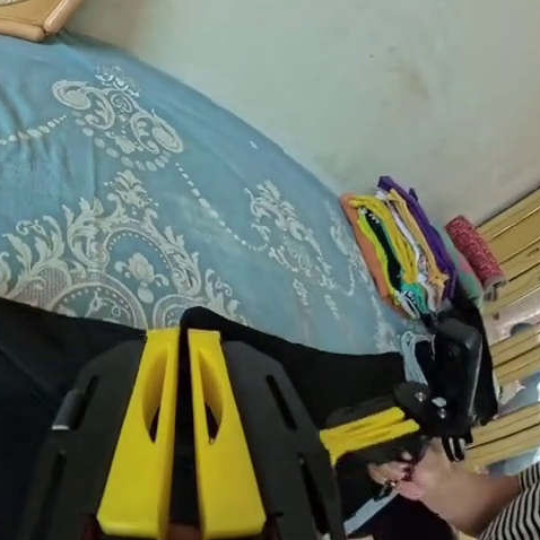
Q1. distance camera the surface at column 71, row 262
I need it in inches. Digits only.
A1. 13.6

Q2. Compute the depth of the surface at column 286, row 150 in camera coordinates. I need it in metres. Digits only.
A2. 1.328

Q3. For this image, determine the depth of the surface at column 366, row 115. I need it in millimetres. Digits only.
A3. 1289

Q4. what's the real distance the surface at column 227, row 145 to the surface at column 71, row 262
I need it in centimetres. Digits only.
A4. 68.1

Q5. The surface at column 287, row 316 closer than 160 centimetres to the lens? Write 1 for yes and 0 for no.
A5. 1

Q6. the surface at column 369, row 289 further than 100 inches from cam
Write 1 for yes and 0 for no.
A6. 0

